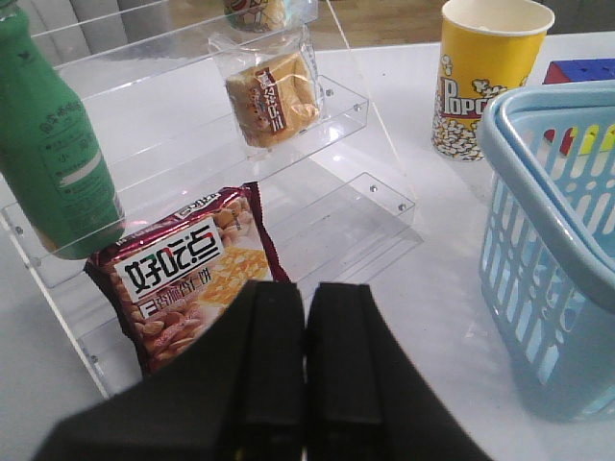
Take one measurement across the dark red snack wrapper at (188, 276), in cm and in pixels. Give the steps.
Real size ~ 13.5 cm
Edge pixels: (118, 316), (266, 232)
Size in the image = sqrt((266 - 118)**2 + (316 - 232)**2) = 170 px
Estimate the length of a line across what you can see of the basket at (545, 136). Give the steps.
Real size ~ 26.3 cm
Edge pixels: (546, 85), (546, 416)
Size in the image = 416 - 85 = 331 px
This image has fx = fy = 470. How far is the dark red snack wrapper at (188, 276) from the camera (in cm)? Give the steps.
Depth = focal length * real size / size in the image = 470 * 13.5 / 170 = 37.3 cm
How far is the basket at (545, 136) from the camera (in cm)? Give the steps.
Depth = focal length * real size / size in the image = 470 * 26.3 / 331 = 37.3 cm
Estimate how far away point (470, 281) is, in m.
0.476
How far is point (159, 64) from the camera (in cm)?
40.4
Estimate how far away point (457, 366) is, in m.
0.409
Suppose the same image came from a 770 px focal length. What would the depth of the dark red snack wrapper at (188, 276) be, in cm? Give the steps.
Depth = focal length * real size / size in the image = 770 * 13.5 / 170 = 61.1 cm
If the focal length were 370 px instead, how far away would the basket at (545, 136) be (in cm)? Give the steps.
Depth = focal length * real size / size in the image = 370 * 26.3 / 331 = 29.4 cm
